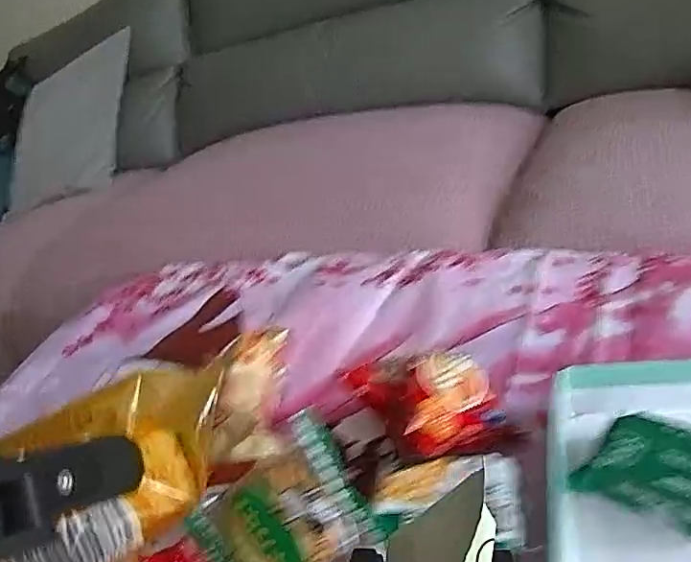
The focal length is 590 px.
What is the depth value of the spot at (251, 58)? 46.1 in
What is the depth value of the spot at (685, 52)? 31.0 in
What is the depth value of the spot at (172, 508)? 6.8 in
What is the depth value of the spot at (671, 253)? 15.9 in
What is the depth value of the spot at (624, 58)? 33.3 in
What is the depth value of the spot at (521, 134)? 33.8 in
